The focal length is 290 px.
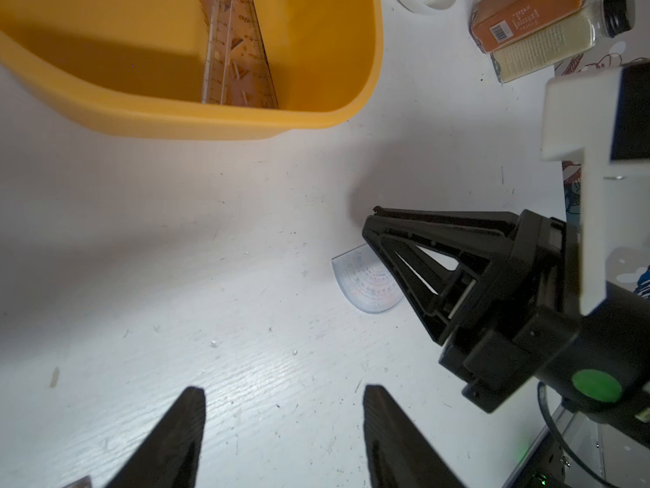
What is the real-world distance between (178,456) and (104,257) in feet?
0.316

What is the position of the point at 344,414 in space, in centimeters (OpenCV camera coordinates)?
(1.2, 11.7, 22.1)

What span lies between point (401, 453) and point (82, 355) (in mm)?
136

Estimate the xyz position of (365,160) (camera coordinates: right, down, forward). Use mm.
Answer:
(30, -63, 236)

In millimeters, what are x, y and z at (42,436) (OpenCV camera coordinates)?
(-121, 77, 111)

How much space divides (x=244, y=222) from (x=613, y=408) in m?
0.187

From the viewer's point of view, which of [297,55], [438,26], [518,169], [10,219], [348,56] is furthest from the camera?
[518,169]

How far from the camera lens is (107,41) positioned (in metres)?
0.120

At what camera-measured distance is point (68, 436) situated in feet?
0.382

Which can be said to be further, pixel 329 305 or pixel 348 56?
pixel 329 305

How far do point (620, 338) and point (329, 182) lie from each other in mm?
160

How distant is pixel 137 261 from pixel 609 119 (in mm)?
192

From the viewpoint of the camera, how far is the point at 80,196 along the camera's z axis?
117 millimetres

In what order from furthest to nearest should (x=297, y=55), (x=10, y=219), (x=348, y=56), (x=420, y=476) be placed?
(x=297, y=55) → (x=348, y=56) → (x=10, y=219) → (x=420, y=476)

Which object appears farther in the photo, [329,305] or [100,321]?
[329,305]

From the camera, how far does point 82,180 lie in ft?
0.386

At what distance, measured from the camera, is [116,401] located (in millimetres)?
128

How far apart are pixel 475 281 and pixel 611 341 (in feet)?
0.174

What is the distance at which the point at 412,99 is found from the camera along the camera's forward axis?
10.88 inches

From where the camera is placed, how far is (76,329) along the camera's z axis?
0.386 ft

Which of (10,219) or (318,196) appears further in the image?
(318,196)

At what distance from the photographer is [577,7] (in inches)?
11.85

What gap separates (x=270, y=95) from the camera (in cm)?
16.9
